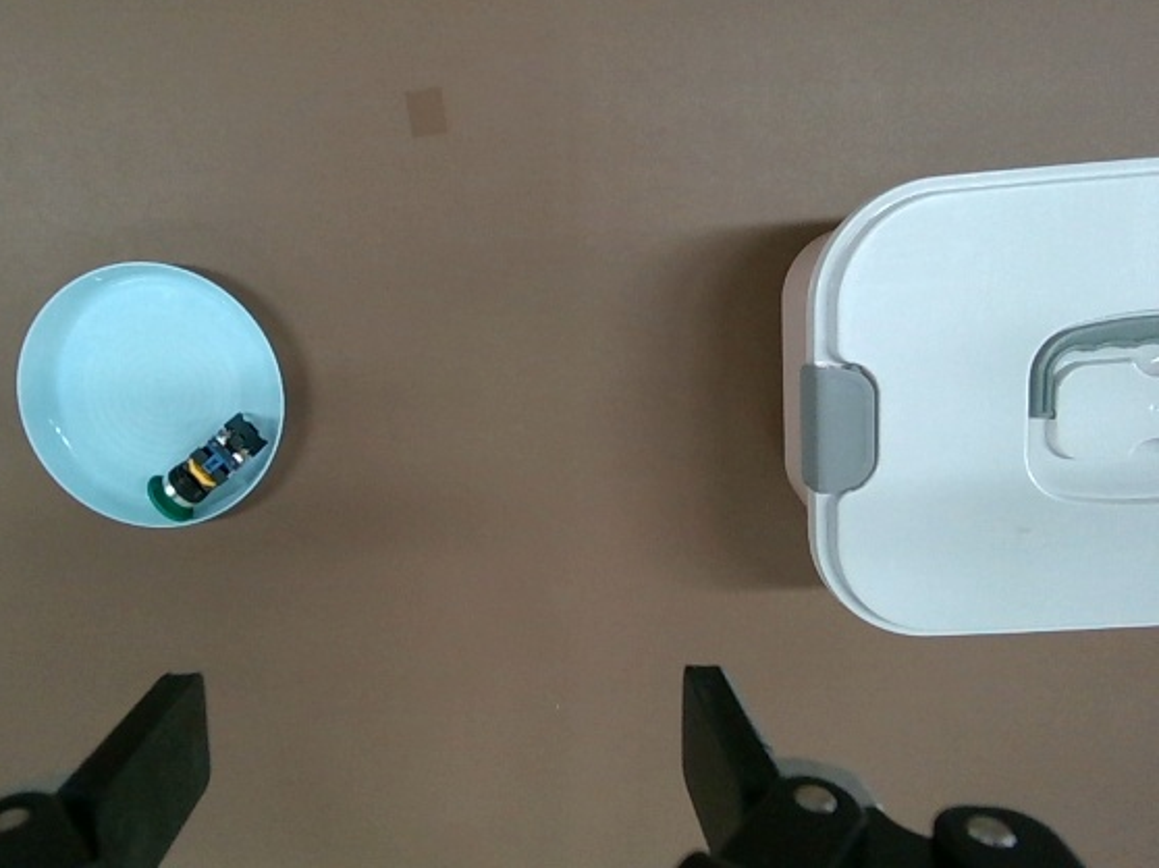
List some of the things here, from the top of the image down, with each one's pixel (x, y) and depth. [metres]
white plastic storage box: [973, 360], 0.398 m
light blue plate: [125, 370], 0.566 m

